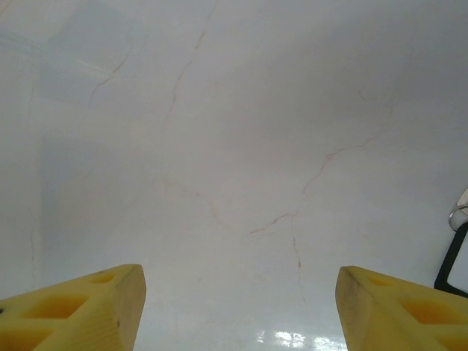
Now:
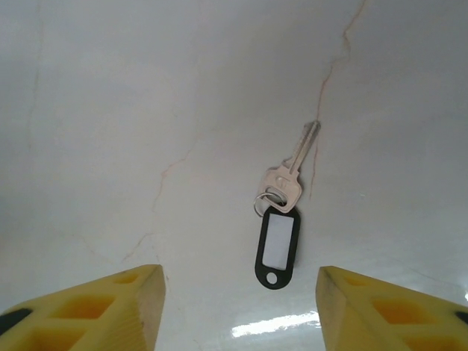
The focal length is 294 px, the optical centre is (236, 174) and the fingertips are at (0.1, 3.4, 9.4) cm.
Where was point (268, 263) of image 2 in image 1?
[454, 285]
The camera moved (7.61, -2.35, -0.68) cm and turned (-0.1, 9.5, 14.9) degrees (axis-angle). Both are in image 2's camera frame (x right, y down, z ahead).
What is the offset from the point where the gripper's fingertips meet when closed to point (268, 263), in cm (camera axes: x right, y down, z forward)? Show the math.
Same point in image 1: (454, 285)
Lens distortion: small
Without the rotation = (454, 285) rotated by (0.1, -9.5, -14.9) degrees = (405, 225)
Parallax in x = 405 − 268 = 137 px
Pixels from centre = 405 − 236 = 169 px
Depth = (focal length × move right − pixels from centre × move ahead) ÷ parallax = (294 × 7.61 − 169 × (-0.68)) ÷ 137 = (2237.34 − (-114.92)) ÷ 137 = 2352.26 ÷ 137 = 17.2 cm
Right of the camera = (x − centre x) × depth ÷ focal length = (268 − 236) × 17.2 ÷ 294 = 1.9 cm
Down from the camera = (y − centre y) × depth ÷ focal length = (263 − 174) × 17.2 ÷ 294 = 5.2 cm
From the fingertips = (right, down, depth) − fingertips = (1.9, 5.2, 17.2) − (0.1, 3.4, 9.4) = (1.8, 1.8, 7.8) cm
Between the fingers? no
